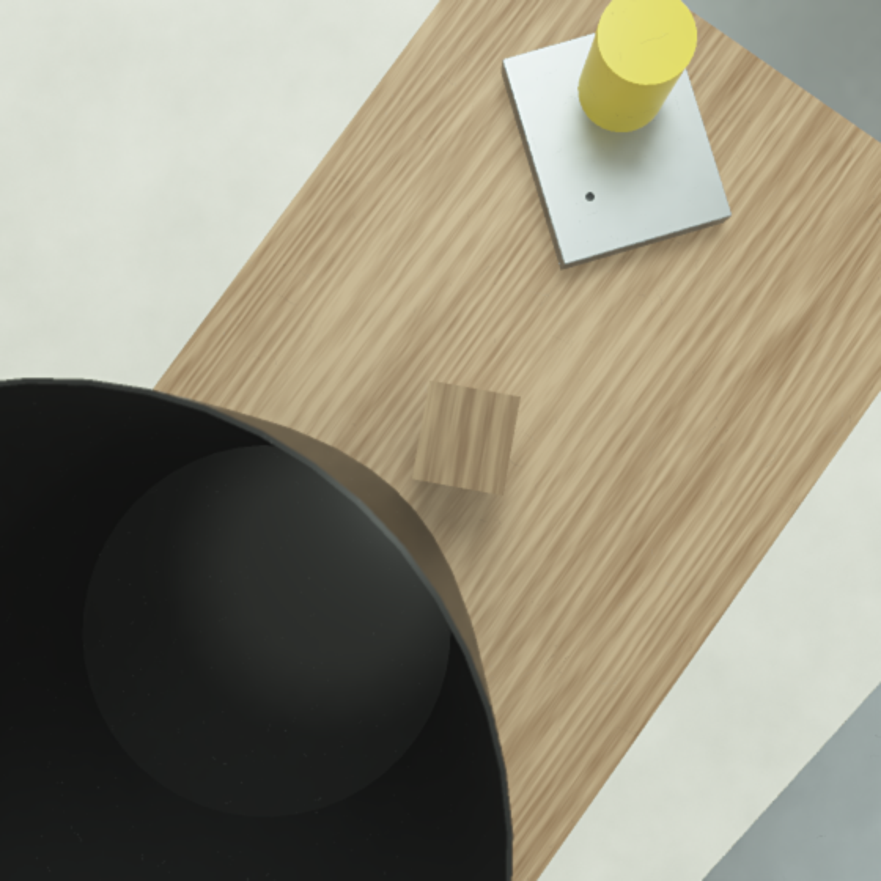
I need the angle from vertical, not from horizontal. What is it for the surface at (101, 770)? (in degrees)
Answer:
7°
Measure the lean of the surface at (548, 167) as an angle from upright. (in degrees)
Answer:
90°
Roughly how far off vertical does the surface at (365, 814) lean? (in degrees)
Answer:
7°
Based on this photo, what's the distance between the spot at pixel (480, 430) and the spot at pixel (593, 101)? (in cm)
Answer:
19.1 centimeters
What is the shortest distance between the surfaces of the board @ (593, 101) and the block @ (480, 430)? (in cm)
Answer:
8.4 centimeters
